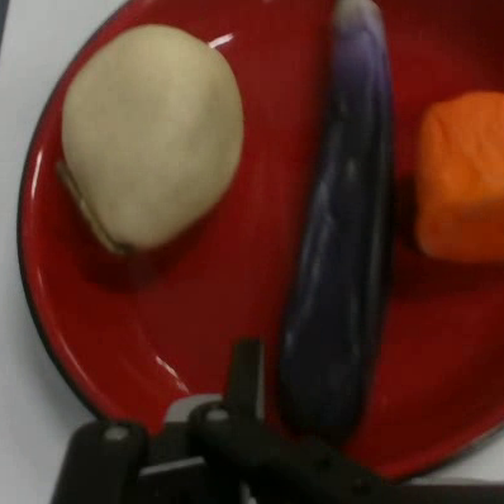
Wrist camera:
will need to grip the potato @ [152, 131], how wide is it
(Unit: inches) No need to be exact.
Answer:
Around 3 inches
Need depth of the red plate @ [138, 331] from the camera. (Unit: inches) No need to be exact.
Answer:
Around 13 inches
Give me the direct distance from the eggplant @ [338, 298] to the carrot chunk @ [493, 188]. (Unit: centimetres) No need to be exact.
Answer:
Around 7 centimetres
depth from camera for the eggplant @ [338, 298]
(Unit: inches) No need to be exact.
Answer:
Around 11 inches
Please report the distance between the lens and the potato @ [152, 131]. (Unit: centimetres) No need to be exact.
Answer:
Around 29 centimetres
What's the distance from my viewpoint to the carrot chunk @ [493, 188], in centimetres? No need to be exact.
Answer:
Around 26 centimetres
